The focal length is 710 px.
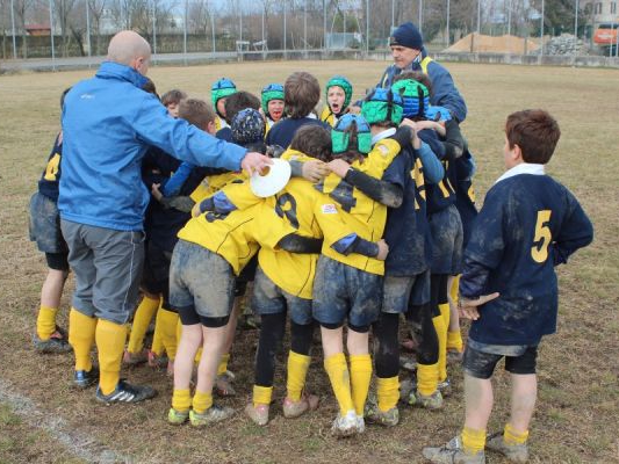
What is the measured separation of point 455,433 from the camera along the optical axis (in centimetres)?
415

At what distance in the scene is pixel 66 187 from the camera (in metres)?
4.36

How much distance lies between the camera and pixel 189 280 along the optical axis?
4079mm

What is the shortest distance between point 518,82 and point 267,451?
2760 cm

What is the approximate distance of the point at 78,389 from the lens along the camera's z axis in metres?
4.68

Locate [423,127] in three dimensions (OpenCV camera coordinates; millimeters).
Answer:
(706, -652, 4382)

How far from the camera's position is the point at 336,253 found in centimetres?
395

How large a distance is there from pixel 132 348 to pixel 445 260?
2.30m

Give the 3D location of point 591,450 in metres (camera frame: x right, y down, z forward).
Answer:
(1.57, 1.22, 3.94)

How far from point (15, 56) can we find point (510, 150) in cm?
5044

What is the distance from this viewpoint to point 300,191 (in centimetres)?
397

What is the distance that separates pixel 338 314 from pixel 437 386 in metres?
0.94

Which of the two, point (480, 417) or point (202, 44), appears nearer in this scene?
point (480, 417)

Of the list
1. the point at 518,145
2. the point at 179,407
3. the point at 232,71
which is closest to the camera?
the point at 518,145

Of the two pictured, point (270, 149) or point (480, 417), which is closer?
point (480, 417)

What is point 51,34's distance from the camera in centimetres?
4634

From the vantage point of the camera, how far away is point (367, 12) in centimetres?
5094

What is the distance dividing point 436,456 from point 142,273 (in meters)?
2.19

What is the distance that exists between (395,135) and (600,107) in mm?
18491

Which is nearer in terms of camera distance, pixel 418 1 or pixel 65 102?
pixel 65 102

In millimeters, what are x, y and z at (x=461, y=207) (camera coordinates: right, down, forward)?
(1073, -176, 4980)

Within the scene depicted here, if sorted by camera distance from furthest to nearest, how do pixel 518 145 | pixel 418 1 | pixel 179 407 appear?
1. pixel 418 1
2. pixel 179 407
3. pixel 518 145

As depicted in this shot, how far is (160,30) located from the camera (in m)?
53.8
